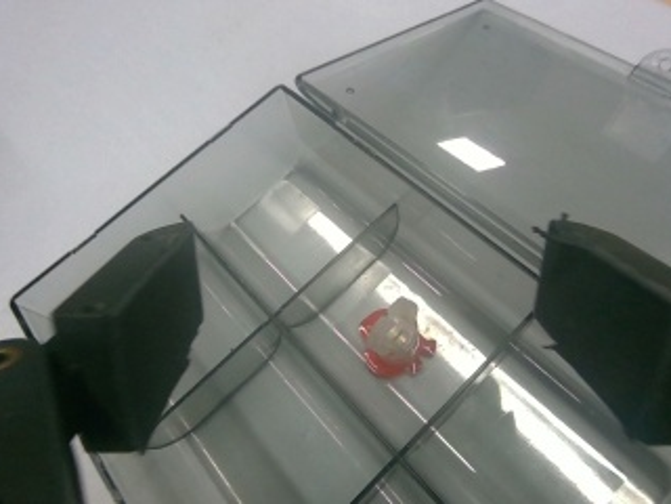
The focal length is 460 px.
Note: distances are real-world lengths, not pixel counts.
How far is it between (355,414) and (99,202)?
16.0 cm

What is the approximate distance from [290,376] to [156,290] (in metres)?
0.100

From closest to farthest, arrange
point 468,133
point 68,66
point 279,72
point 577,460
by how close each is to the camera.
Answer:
1. point 577,460
2. point 468,133
3. point 279,72
4. point 68,66

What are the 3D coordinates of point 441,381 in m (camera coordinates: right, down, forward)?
(0.037, 0.045, 0.159)

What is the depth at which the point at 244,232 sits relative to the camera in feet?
0.653

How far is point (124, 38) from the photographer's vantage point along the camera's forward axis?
0.911 feet

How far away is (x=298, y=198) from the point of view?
20.2 cm

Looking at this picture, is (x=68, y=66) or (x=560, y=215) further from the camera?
(x=68, y=66)

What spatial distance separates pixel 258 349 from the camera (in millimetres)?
163

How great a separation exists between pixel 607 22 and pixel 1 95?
0.338 meters

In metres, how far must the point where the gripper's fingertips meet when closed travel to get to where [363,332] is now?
0.063

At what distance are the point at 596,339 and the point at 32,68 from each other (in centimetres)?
33.4

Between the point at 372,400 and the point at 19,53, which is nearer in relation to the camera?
the point at 372,400

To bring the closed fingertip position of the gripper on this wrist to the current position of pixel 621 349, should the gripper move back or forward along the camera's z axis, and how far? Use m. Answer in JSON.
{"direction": "back", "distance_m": 0.038}

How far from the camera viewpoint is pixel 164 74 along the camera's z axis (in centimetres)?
25.6

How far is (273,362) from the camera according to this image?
17.2cm

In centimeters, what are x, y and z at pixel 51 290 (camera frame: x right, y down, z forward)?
(-9.7, 1.3, 15.5)

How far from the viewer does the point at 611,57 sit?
0.677 ft

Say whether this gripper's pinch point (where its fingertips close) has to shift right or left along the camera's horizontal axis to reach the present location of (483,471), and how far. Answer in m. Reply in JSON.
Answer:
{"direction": "right", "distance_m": 0.038}

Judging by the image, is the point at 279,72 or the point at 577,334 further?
the point at 279,72

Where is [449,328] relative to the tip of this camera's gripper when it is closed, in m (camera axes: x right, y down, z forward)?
(0.032, 0.021, 0.053)

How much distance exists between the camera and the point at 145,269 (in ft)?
0.254

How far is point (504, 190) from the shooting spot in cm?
18.8

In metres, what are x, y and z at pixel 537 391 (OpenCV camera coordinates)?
(0.068, 0.047, 0.152)

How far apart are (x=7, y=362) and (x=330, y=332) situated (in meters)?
0.120

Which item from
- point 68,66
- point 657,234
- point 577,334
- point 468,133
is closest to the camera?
point 577,334

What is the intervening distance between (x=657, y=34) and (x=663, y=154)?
6.8 cm
